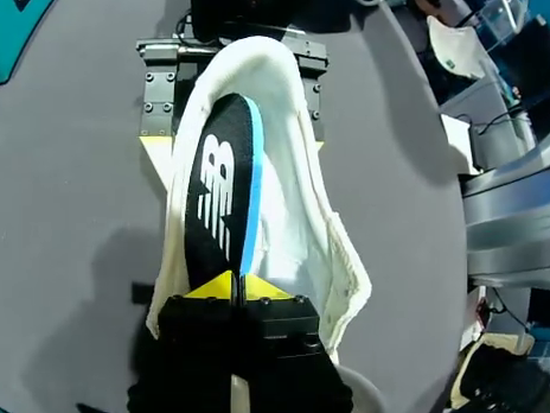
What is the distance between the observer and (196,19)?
11.8cm

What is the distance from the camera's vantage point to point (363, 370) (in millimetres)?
215

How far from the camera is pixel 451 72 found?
1.20 m

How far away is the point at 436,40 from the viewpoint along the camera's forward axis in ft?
3.84

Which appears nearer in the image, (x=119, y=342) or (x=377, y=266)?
(x=119, y=342)

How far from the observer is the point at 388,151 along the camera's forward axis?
0.877 feet

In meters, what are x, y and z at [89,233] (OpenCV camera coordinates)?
(-0.145, 0.025, 0.159)

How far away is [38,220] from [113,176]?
0.277 feet

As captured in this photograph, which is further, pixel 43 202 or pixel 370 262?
pixel 370 262

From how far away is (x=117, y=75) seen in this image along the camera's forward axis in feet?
0.60

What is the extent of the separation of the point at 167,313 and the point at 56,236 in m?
0.15

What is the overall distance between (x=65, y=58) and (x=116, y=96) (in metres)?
0.10

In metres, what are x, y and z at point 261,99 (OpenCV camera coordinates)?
(-0.006, -0.056, 0.123)

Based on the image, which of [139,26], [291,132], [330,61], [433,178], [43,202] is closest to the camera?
[291,132]

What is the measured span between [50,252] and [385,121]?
37.6cm

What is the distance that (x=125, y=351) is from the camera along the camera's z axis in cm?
15.2

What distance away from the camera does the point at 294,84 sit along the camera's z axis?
4.10 inches

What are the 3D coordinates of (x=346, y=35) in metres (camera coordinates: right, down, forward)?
(0.111, -0.240, 0.288)

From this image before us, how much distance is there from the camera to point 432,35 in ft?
3.79

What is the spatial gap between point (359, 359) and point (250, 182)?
225 millimetres

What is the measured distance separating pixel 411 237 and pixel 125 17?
1.390ft

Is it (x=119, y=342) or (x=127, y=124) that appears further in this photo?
(x=127, y=124)

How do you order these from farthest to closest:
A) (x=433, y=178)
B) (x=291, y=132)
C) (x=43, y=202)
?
(x=433, y=178), (x=43, y=202), (x=291, y=132)
